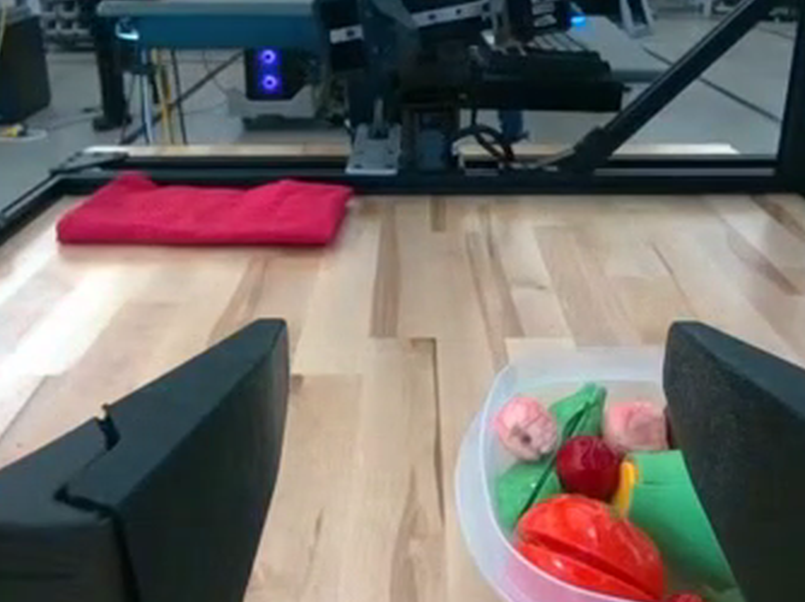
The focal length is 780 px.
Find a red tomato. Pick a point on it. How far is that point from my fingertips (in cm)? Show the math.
Where the fingertips would meet: at (481, 354), depth ≈ 11.0 cm
Red tomato: at (577, 538), depth ≈ 27.8 cm
Ahead = object depth - fingertip depth = 27.8 - 11.0 = 16.8 cm
Right of the fingertips ≈ 5.0 cm
Down from the fingertips ≈ 9.5 cm
Straight-line distance = √(ahead² + right² + down²) = √(16.8² + 5.0² + 9.5²) = 19.9 cm
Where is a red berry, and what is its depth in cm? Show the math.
Position in the image: (586, 463)
Edges: (558, 459), (619, 474)
Size in the image = √((619 - 558)² + (474 - 459)²) = 63 px
Physical size ≈ 2.6 cm
Distance from the camera = focal length × physical size / size in the image = 780 × 2.6 / 63 = 32.2 cm
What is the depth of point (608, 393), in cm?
38.8
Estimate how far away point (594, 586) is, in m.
0.268
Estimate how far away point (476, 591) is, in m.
0.328
